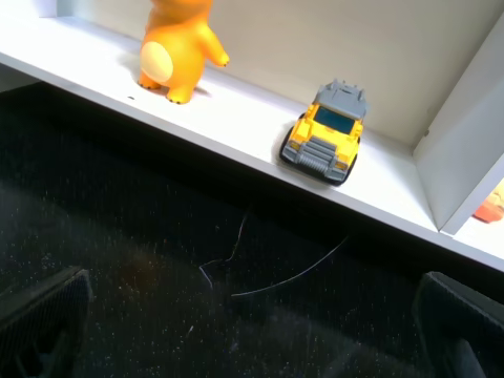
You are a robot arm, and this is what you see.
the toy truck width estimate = 2.1 in.
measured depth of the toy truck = 10.9 in.
